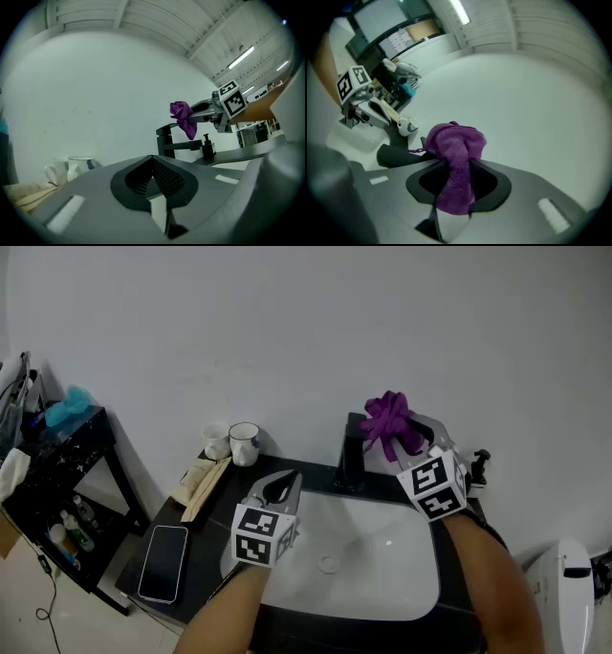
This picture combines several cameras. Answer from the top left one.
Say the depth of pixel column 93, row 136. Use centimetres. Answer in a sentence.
Along the camera's viewing axis, pixel column 93, row 136 is 20.3 cm out.
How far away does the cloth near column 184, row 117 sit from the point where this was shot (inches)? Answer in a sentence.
From the viewpoint of this photo, the cloth near column 184, row 117 is 9.0 in away.
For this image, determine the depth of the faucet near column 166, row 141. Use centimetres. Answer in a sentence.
The faucet near column 166, row 141 appears at a camera distance of 24.7 cm.
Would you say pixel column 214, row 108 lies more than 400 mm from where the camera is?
No.
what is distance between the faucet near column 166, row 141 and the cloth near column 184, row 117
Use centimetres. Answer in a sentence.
The segment joining the faucet near column 166, row 141 and the cloth near column 184, row 117 has a length of 10.4 cm.
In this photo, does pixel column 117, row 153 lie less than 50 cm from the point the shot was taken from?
Yes.
